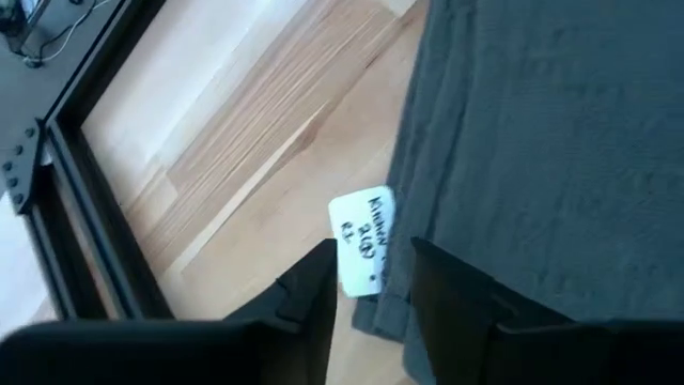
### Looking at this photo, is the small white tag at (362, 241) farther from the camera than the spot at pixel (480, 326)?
Yes.

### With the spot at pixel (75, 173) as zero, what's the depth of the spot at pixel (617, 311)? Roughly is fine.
-16 cm.

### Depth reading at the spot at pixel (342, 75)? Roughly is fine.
20 cm.

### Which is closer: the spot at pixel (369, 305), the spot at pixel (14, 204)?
The spot at pixel (369, 305).

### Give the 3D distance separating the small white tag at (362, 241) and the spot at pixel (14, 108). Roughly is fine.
42 cm.

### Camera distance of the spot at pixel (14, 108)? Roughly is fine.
36 cm.

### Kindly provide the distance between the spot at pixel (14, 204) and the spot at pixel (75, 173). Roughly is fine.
8 cm.

